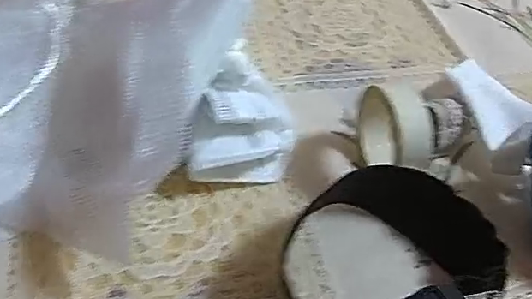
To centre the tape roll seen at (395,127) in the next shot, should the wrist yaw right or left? Right.
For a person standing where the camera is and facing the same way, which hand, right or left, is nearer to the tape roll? Right.
